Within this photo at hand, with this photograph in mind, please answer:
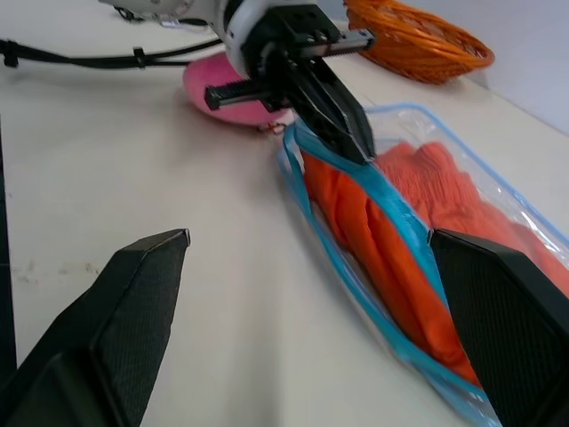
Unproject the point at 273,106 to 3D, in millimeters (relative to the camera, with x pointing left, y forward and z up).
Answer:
(4, 229, 70)

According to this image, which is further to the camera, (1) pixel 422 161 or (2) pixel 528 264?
(1) pixel 422 161

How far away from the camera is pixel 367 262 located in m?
0.211

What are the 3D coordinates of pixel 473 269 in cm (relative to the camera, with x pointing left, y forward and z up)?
(-4.4, 7.9, -1.3)

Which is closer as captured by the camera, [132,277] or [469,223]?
[132,277]

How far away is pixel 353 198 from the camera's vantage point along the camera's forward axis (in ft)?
0.732

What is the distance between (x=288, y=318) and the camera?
185 mm

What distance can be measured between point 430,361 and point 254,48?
0.654 ft

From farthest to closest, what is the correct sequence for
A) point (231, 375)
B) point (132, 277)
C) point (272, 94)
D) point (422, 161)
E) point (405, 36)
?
1. point (405, 36)
2. point (422, 161)
3. point (272, 94)
4. point (231, 375)
5. point (132, 277)

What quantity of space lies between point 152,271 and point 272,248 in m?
0.145

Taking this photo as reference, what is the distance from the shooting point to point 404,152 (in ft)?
1.018

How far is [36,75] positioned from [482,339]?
360mm

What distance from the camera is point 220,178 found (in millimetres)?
257

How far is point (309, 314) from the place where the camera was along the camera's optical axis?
189 millimetres

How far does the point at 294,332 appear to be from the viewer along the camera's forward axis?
18.0cm

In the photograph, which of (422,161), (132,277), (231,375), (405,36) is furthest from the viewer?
(405,36)

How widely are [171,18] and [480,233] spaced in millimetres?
273

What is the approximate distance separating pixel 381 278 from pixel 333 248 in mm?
36

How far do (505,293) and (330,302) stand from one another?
0.448 feet

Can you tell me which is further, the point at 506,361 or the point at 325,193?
the point at 325,193

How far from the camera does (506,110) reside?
1.975 feet

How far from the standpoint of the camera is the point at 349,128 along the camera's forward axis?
0.181 metres

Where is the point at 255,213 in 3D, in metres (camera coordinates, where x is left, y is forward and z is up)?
(0.016, 0.237, 0.000)
